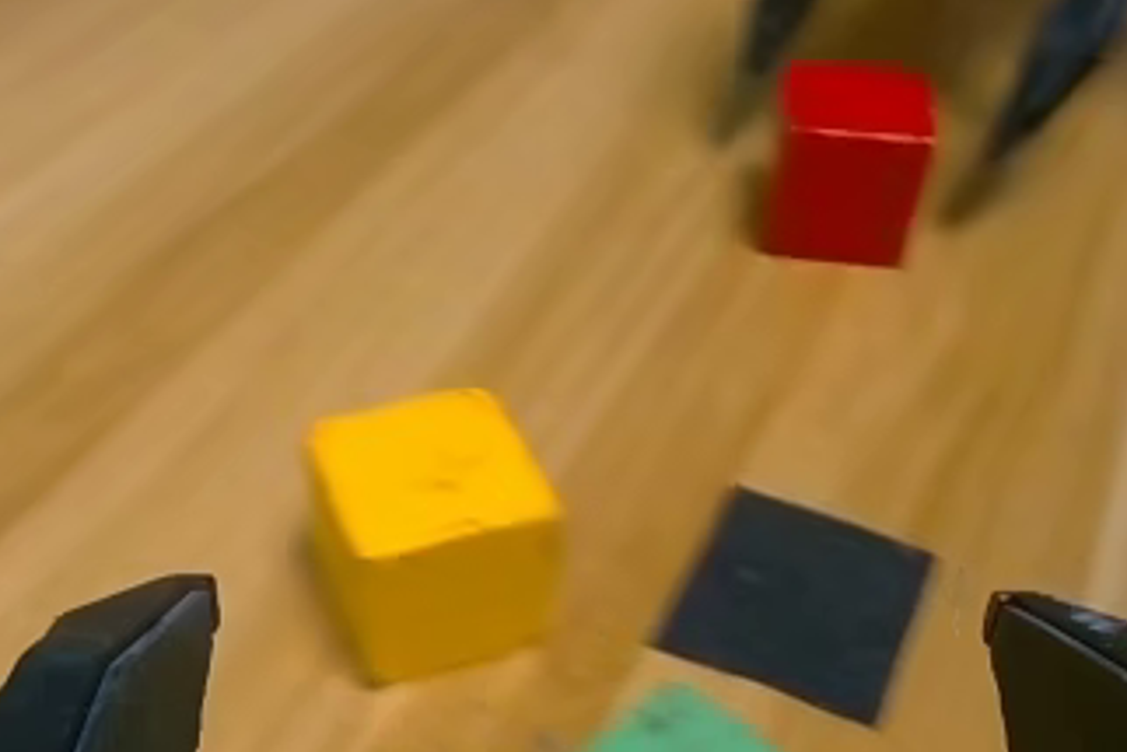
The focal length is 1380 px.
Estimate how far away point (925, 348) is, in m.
0.361
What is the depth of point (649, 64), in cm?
46.8
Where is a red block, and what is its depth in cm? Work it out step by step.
Location: (855, 141)
Endpoints: (840, 259), (862, 64)
Apparent size = √((862 - 840)² + (259 - 64)²) = 196 px
Actual size ≈ 5.4 cm
Distance from the camera = focal length · actual size / apparent size = 1380 · 5.4 / 196 = 38.0 cm
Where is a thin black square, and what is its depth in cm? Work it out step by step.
Location: (796, 599)
Endpoints: (699, 565), (902, 640)
Apparent size = √((902 - 699)² + (640 - 565)²) = 216 px
Actual size ≈ 4.6 cm
Distance from the camera = focal length · actual size / apparent size = 1380 · 4.6 / 216 = 29.4 cm
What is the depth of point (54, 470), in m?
0.316
